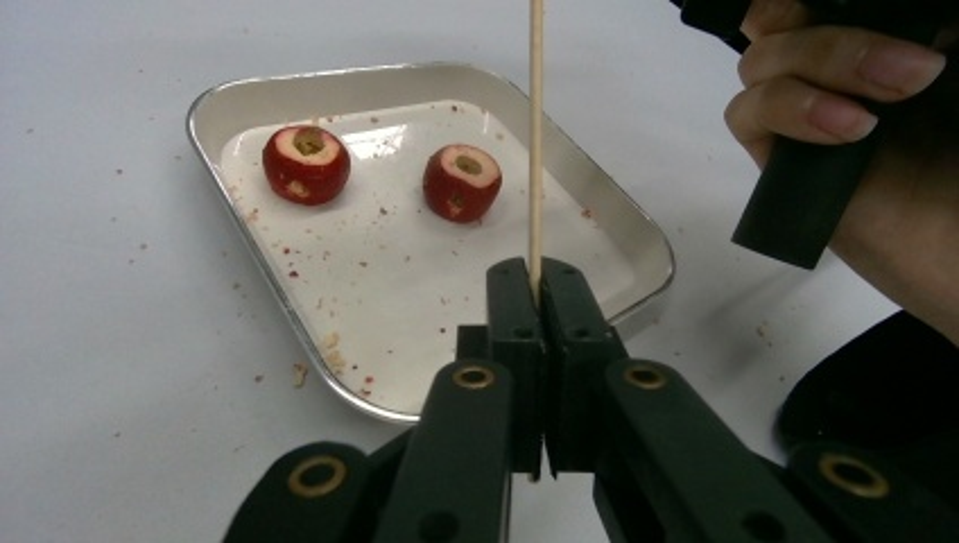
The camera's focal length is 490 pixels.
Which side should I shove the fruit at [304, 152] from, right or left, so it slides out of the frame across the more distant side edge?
left
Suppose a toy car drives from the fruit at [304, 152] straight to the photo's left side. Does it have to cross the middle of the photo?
no
